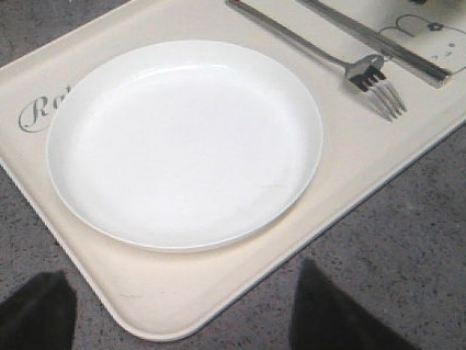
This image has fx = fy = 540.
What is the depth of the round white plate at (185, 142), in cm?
36.2
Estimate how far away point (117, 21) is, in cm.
46.8
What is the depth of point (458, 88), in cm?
38.9
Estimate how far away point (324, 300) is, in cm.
10.4
